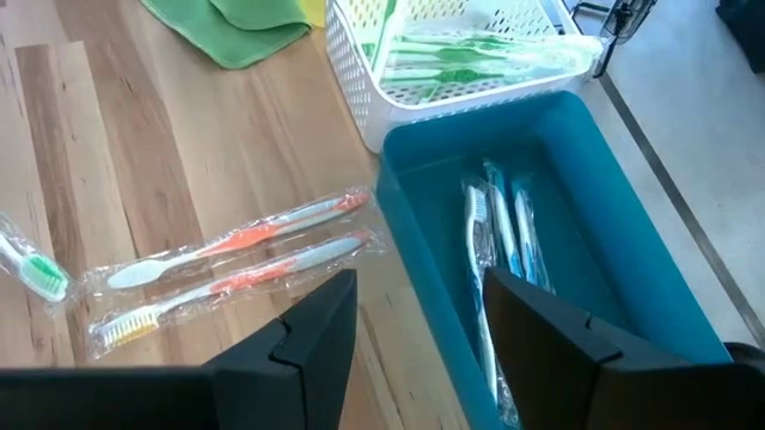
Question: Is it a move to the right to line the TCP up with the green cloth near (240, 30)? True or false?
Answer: False

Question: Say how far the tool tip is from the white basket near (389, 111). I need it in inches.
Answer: 6.8 inches

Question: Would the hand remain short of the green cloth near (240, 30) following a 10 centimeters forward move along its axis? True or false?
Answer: True

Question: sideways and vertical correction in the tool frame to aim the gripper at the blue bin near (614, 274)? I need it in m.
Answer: 0.185 meters right, then 0.111 meters down

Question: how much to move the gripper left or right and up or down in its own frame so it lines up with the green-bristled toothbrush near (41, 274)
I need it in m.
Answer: 0.230 meters left, then 0.064 meters down

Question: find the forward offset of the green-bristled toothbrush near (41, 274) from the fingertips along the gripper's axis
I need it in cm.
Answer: 11.5 centimeters

